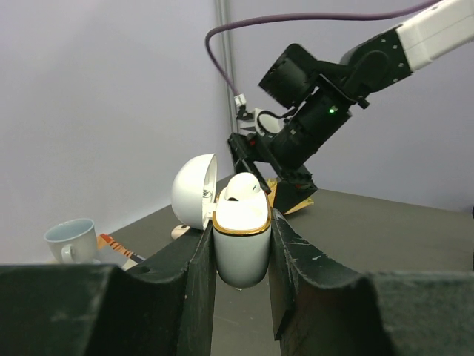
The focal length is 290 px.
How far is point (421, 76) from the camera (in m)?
0.665
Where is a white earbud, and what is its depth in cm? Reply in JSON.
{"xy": [244, 185], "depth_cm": 12.5}
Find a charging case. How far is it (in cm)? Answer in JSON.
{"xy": [241, 222], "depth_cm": 10.7}
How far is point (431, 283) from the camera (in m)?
0.034
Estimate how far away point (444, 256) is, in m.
0.515
